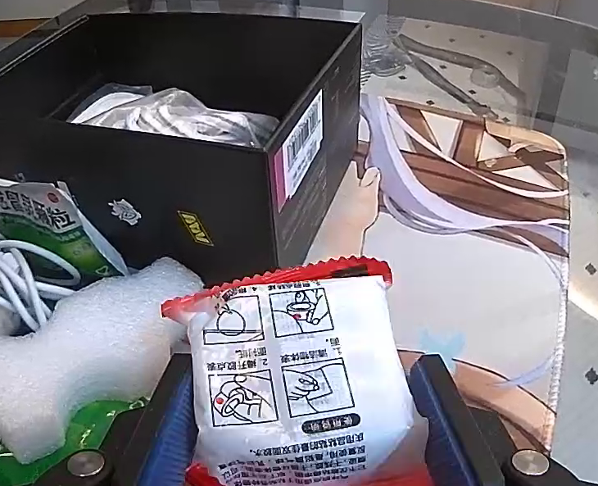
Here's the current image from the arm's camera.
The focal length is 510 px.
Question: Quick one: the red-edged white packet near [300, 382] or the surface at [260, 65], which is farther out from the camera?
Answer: The surface at [260, 65]

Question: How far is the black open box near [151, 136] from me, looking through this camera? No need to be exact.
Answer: 16 cm

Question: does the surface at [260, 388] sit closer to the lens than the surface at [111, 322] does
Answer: Yes

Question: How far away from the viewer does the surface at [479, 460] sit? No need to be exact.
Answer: 8 cm

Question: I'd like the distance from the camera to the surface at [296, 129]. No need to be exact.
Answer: 17 cm

